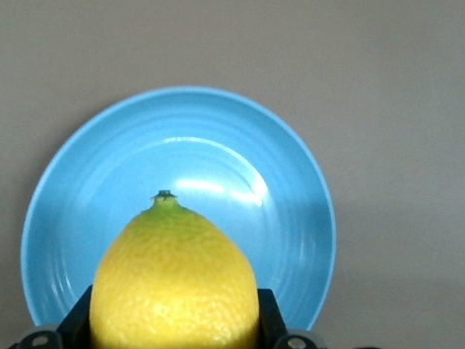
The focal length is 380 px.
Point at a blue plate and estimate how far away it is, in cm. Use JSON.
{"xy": [234, 165], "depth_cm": 26.0}
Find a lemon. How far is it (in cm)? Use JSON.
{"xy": [173, 308], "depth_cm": 11.4}
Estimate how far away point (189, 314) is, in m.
0.114
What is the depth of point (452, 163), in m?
0.331
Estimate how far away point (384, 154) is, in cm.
30.8
